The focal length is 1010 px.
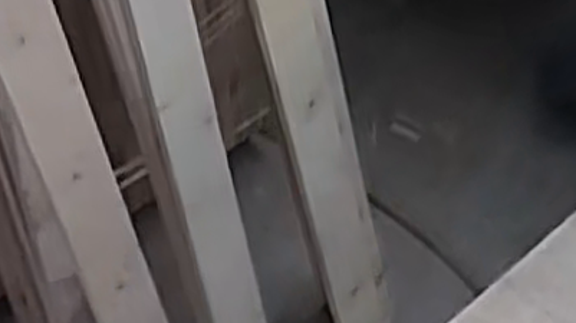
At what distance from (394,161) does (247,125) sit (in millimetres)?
284

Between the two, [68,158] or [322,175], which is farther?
[322,175]

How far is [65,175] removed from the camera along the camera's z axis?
1019 millimetres

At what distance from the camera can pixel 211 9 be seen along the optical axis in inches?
55.60

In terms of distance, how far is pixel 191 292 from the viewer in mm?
1292

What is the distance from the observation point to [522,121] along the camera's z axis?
1.741 meters

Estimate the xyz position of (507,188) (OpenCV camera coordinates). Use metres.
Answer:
(0.380, 0.048, 1.730)

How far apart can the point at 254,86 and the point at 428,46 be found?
1.453ft

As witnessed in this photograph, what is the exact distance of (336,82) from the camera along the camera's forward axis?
1.246 meters

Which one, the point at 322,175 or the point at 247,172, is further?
the point at 247,172

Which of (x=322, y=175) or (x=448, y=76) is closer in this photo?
(x=322, y=175)

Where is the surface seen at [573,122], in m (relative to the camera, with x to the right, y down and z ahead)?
(0.496, -0.066, 1.716)

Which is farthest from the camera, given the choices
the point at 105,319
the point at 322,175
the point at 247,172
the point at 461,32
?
the point at 461,32

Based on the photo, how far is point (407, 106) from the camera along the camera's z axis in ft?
5.814

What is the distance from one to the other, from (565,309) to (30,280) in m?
0.675

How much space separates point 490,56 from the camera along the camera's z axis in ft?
5.800

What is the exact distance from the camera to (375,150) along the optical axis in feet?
5.807

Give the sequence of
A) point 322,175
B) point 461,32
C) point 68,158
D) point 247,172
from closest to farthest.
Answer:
point 68,158 → point 322,175 → point 247,172 → point 461,32

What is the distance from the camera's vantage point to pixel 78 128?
1.005 m

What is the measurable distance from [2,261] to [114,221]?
0.217m

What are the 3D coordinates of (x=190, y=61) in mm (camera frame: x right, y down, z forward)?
(-103, -107, 1094)

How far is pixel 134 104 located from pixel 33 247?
7.43 inches

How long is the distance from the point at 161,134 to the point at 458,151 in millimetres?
752
